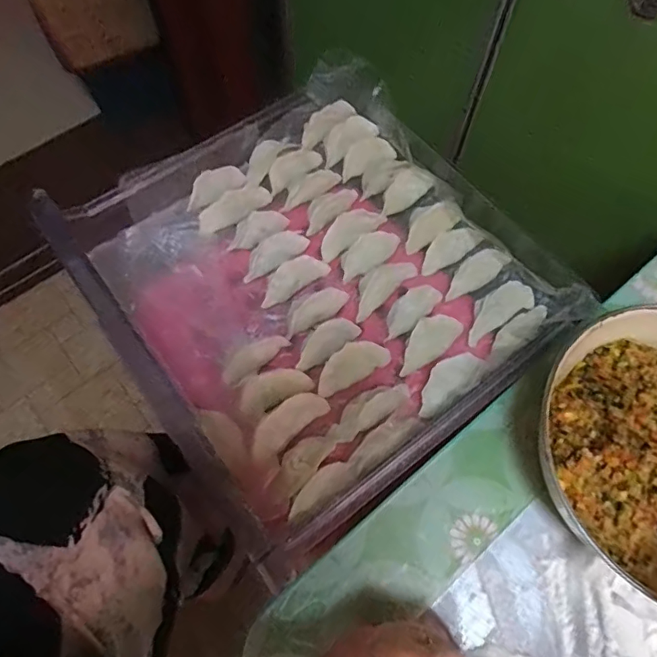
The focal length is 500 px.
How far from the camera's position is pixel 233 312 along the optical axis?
49.2 centimetres

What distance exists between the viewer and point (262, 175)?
22.23 inches

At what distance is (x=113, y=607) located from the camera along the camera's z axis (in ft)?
0.967

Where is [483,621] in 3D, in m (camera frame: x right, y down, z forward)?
(0.111, 0.209, 0.358)

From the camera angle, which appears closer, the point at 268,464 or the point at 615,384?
the point at 615,384

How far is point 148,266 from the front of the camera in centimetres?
48.8

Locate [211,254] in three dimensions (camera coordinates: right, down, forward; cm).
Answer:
(-12.2, -7.7, 52.2)

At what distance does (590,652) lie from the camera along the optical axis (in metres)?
0.351

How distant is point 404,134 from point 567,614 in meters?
0.447

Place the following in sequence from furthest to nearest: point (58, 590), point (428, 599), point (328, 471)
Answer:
point (328, 471)
point (428, 599)
point (58, 590)

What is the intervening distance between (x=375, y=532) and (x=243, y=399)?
0.506ft

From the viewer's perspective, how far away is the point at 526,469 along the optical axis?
0.405m

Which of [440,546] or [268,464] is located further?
[268,464]

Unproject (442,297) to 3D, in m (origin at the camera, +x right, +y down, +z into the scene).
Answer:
(0.114, -0.031, 0.503)

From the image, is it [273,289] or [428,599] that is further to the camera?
[273,289]

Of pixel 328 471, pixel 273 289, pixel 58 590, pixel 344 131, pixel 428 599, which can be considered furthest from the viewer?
pixel 344 131

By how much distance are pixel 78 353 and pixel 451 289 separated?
803 millimetres

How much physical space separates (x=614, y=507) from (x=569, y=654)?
0.111 metres

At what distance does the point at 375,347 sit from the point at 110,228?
0.955 ft

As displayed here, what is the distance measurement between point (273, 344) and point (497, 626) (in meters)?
0.281

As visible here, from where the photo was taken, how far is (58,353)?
1.022 metres

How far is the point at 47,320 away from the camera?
3.312ft

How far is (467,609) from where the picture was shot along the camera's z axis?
1.186 feet
